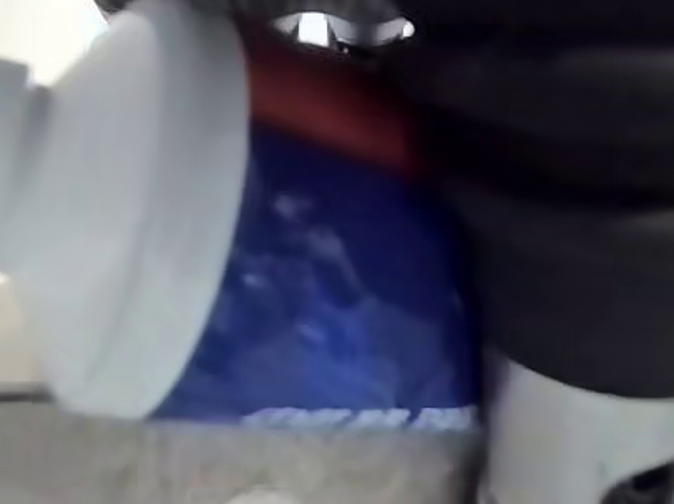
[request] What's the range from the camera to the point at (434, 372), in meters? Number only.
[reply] 0.074
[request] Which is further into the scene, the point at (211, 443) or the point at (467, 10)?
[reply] point at (211, 443)
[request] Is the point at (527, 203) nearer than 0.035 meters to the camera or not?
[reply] No.
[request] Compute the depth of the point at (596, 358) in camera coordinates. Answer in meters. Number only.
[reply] 0.064
